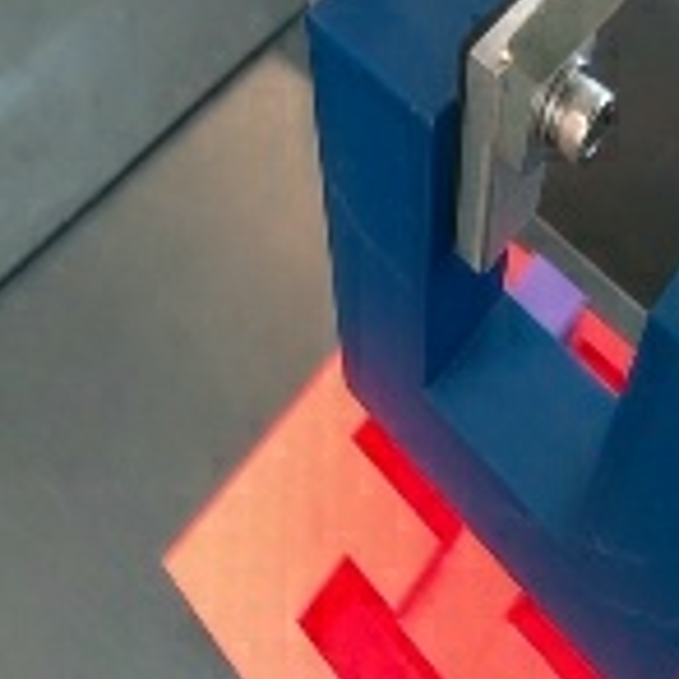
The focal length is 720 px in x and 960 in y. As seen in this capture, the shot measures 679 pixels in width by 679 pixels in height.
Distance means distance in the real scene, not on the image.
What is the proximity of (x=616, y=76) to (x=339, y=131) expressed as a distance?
0.33m

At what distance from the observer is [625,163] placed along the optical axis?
1.396 ft

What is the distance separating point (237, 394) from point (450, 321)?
303 mm

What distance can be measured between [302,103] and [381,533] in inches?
11.08

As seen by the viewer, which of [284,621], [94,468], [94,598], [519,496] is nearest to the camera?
[519,496]

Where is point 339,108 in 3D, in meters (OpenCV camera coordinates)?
(0.000, -0.033, 0.134)

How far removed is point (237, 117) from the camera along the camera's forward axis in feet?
1.77

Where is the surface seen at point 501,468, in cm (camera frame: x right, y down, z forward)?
(3.7, 2.2, 16.3)

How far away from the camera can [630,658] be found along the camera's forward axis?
0.16 meters

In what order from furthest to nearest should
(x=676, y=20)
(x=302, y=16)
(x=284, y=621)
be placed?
(x=302, y=16) > (x=676, y=20) > (x=284, y=621)

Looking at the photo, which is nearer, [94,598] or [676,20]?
[676,20]

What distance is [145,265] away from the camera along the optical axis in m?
0.49

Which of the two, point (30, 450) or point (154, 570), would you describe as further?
point (30, 450)

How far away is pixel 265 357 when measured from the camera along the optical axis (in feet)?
1.51

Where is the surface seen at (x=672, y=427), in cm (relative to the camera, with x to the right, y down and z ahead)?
(5.1, 1.0, 10.7)

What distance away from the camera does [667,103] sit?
1.283ft

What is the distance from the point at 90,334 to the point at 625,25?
357 mm

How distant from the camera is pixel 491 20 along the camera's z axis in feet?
0.38

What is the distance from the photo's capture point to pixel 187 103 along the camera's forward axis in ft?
1.77

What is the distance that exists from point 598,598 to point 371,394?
0.227 feet

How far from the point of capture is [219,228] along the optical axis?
1.645 ft

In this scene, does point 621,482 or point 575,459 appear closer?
point 621,482

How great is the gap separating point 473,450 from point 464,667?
0.640ft
